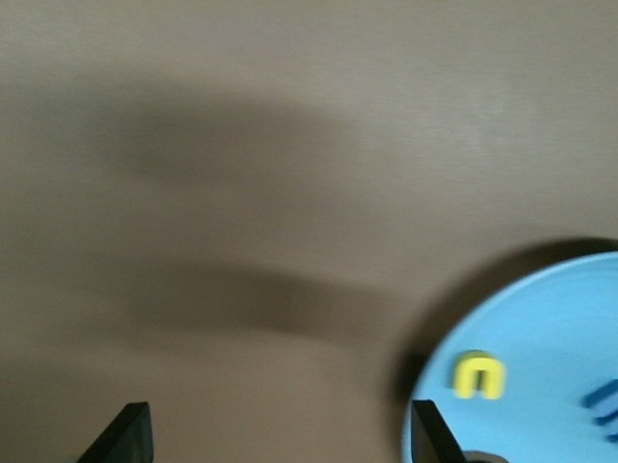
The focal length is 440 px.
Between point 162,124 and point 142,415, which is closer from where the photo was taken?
point 142,415

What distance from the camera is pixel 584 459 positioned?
241mm

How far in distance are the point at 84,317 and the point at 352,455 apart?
16.7 centimetres

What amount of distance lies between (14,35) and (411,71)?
0.181 meters

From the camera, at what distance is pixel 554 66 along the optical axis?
199 mm

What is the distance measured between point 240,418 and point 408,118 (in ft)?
0.601

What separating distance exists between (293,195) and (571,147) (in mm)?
134

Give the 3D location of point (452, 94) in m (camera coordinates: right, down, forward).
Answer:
(0.066, -0.062, 0.203)

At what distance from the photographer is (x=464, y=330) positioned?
0.213 m

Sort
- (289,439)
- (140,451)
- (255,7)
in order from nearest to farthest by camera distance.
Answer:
(140,451) → (255,7) → (289,439)

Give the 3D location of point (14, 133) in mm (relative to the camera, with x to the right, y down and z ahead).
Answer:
(-141, -47, 211)

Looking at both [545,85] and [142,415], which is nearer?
[142,415]

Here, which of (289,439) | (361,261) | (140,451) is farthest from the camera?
(289,439)

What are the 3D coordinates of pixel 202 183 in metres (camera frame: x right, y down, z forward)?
(-0.052, -0.023, 0.215)

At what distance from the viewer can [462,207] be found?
214mm

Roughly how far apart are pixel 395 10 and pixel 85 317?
21.6 centimetres

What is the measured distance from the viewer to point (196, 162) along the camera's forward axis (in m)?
0.213

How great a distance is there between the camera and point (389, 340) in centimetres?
23.1

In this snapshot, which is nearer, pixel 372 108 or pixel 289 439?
pixel 372 108

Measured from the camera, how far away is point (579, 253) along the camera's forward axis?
218 millimetres

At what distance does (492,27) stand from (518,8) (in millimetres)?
13

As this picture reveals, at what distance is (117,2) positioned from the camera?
0.197 metres

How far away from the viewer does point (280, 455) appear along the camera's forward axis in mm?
250
